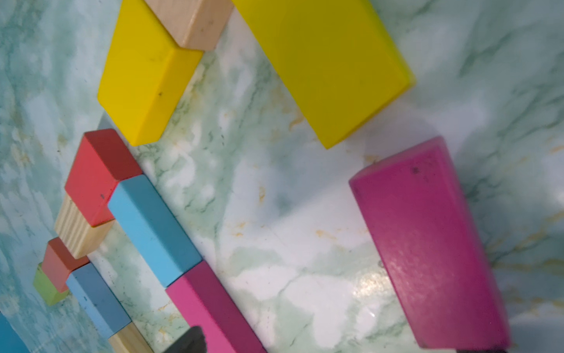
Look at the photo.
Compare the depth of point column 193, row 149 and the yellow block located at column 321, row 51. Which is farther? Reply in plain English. Of point column 193, row 149 and the yellow block located at column 321, row 51, the one with the larger depth is point column 193, row 149.
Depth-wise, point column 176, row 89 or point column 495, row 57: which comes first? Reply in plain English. Out of point column 176, row 89 and point column 495, row 57, closest to the camera is point column 495, row 57.
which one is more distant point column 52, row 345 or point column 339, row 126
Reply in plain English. Seen from the camera, of point column 52, row 345 and point column 339, row 126 the further one is point column 52, row 345.
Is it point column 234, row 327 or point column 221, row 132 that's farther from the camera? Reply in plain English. Between point column 234, row 327 and point column 221, row 132, the object deeper in the scene is point column 234, row 327.
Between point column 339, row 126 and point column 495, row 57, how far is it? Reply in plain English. As the crow flies, point column 495, row 57 to point column 339, row 126 is 0.044 m.
